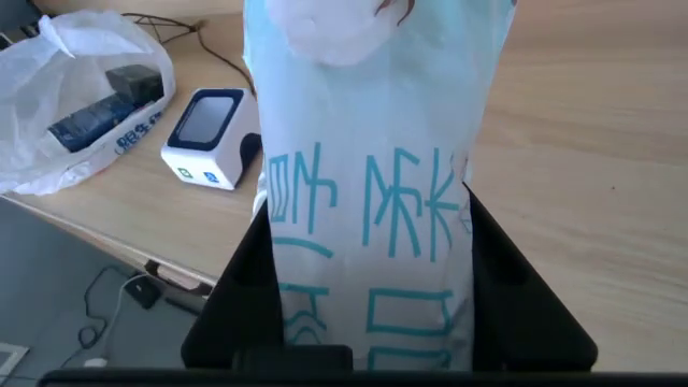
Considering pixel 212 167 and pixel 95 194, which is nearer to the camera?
pixel 212 167

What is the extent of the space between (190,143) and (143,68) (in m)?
0.31

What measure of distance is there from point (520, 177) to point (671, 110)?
148 mm

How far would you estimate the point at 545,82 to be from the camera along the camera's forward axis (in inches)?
14.95

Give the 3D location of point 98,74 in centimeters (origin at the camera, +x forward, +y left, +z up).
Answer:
(65.1, 45.9, 22.5)

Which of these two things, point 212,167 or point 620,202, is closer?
point 620,202

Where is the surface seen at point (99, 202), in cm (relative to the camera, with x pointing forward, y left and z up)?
(50.7, 35.5, -1.1)

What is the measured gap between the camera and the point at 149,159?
520 millimetres

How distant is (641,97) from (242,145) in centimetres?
41.4

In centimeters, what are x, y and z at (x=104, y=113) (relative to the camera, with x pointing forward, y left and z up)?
(58.1, 39.8, 13.6)

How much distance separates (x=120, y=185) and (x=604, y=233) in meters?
0.58

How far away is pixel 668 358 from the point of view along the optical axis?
0.751 ft

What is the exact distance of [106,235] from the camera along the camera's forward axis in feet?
1.54

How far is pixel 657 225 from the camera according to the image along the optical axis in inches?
10.80

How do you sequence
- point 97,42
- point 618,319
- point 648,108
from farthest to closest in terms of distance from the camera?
1. point 97,42
2. point 648,108
3. point 618,319

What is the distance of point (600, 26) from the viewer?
398 millimetres

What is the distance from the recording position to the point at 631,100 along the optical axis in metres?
0.34

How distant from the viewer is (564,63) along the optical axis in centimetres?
38.4

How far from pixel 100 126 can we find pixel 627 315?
708 mm

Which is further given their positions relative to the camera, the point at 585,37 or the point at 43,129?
the point at 43,129

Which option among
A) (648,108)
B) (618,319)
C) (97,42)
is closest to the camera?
(618,319)

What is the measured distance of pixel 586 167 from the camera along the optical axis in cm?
31.6

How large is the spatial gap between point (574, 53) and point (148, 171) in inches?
22.10
